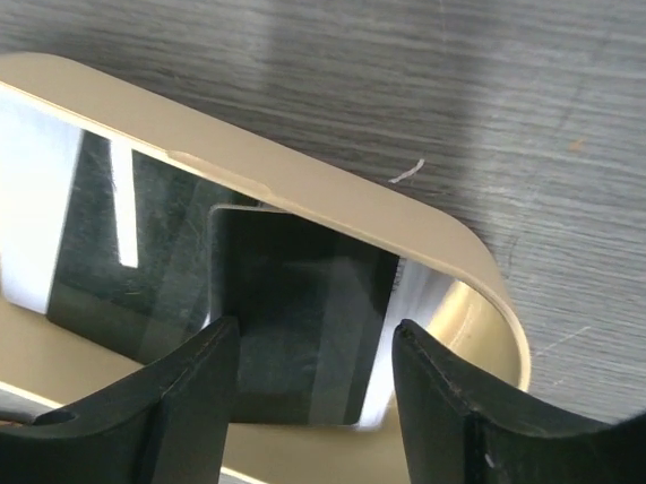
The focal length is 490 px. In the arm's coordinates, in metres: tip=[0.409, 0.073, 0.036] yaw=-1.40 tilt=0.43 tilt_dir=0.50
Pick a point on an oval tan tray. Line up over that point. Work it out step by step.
Oval tan tray: at (336, 469)
Going straight down, the gripper lands at: (316, 315)
Error right in the picture ≈ 0.008 m
Error up in the picture ≈ -0.057 m
Picture right, in the arm's axes = (cos(yaw), sin(yaw)) = (cos(-1.40), sin(-1.40)) = (0.170, -0.985)
Picture up, in the arm's axes = (-sin(yaw), cos(yaw)) = (0.985, 0.170)
Move = error right × picture right + error up × picture up = 0.008 × (0.170, -0.985) + (-0.057) × (0.985, 0.170) = (-0.055, -0.018) m
Goal = tip + move = (0.409, 0.073) + (-0.055, -0.018) = (0.354, 0.055) m
Length of the move = √((-0.055)² + (-0.018)²) = 0.058 m
Lined up before the move (within 0.02 m)? 0.058 ≥ 0.02, so no
